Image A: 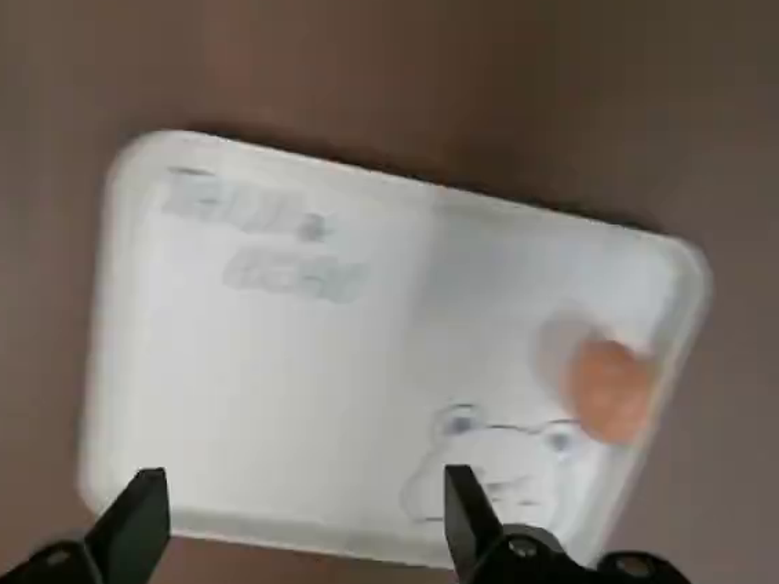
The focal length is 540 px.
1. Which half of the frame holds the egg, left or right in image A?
Right.
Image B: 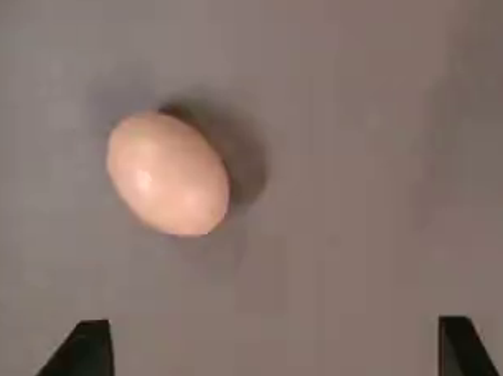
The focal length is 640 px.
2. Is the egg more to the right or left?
Left.
